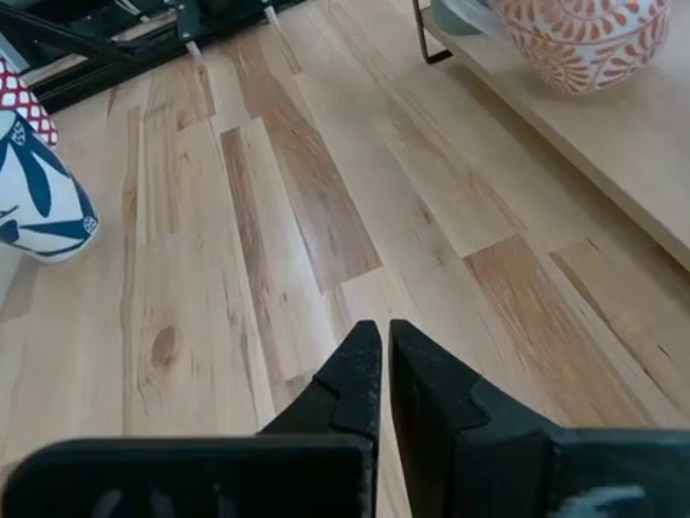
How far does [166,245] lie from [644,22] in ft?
1.116

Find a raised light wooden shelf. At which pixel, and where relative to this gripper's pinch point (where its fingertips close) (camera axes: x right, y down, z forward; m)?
(677, 173), offset (0.149, -0.060, 0.113)

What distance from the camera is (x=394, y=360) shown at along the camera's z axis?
0.089 meters

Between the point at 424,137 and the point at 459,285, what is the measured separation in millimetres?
142

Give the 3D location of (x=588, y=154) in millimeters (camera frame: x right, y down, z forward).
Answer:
(128, -55, 245)

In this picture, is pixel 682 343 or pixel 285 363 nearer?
pixel 682 343

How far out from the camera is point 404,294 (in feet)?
0.913

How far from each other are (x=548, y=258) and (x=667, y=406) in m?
0.094

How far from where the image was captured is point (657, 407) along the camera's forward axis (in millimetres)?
205

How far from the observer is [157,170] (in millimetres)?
440

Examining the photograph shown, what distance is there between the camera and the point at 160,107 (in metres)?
0.523

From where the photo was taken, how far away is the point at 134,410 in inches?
10.99

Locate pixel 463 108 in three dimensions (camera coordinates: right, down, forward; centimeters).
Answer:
(9.4, -11.9, 37.1)

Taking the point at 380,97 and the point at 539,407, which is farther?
the point at 380,97

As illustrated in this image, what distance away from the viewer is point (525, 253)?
27.2 cm

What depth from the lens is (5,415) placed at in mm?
305

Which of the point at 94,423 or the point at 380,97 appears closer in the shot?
the point at 94,423

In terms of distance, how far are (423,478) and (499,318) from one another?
0.191 metres

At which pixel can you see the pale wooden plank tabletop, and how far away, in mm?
(247, 245), 341 mm
